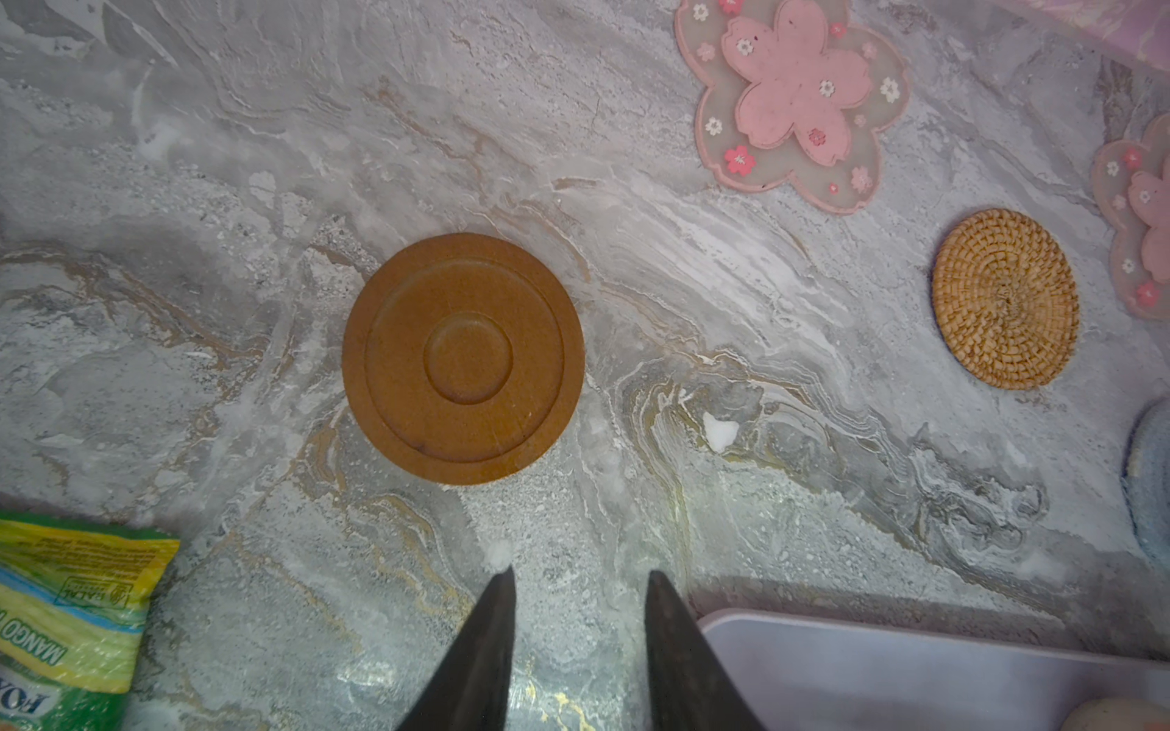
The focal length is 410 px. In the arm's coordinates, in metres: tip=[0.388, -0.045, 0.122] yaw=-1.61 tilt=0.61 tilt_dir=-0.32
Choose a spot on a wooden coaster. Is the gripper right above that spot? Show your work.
Wooden coaster: at (462, 357)
Spot straight below the gripper: (538, 495)
Error right in the picture ≈ -0.037 m
Error up in the picture ≈ 0.062 m
Picture right, in the arm's axes = (cos(yaw), sin(yaw)) = (cos(-1.61), sin(-1.61)) = (-0.039, -0.999)
Picture up, in the arm's axes = (-sin(yaw), cos(yaw)) = (0.999, -0.039)
Move = error right × picture right + error up × picture up = -0.037 × (-0.039, -0.999) + 0.062 × (0.999, -0.039) = (0.063, 0.035) m
Target = tip + move = (0.388, -0.045) + (0.063, 0.035) = (0.451, -0.010) m
Distance to move = √(0.063² + 0.035²) = 0.072 m
Lined up (within 0.02 m)? 0.072 ≥ 0.02, so no
